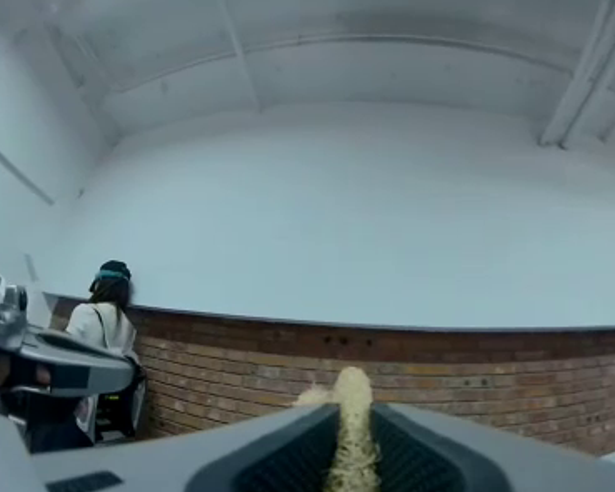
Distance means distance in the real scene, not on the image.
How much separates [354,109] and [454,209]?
42.46 inches

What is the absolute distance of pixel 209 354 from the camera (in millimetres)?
1180

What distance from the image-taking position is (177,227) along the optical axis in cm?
146.9

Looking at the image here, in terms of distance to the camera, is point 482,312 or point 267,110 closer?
point 482,312

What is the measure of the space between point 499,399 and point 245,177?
1787 millimetres

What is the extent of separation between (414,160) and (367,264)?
739mm

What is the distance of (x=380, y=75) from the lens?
1575mm

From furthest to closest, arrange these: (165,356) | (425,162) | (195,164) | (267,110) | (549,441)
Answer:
(267,110) → (195,164) → (425,162) → (165,356) → (549,441)

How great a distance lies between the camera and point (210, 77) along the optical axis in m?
1.78

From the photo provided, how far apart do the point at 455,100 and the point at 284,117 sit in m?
1.27

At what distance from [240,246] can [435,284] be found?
0.96 m

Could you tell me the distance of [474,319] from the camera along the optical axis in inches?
34.01

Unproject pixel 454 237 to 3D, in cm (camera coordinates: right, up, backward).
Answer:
(69.3, 5.3, -107.4)

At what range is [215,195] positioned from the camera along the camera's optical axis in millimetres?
1527

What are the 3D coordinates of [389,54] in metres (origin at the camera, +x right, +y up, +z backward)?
(0.483, 1.298, -1.438)

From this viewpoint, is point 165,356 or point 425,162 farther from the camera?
point 425,162

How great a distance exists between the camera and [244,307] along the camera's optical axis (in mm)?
1117

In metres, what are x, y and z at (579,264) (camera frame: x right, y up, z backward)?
(1.379, -0.050, -0.842)

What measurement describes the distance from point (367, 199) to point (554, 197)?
3.772 ft

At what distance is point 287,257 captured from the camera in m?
1.20

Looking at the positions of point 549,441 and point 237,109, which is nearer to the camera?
point 549,441

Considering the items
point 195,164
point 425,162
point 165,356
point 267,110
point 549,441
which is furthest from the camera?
point 267,110

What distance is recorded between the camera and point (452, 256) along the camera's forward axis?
1.03 metres
